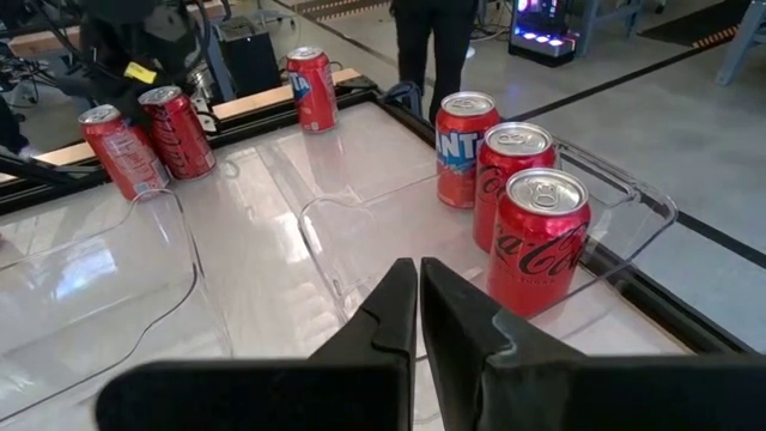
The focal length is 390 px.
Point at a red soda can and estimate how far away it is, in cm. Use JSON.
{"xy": [182, 145], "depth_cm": 55.1}
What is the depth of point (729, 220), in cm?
155.6
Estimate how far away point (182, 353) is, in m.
0.36
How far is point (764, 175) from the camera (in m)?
1.75
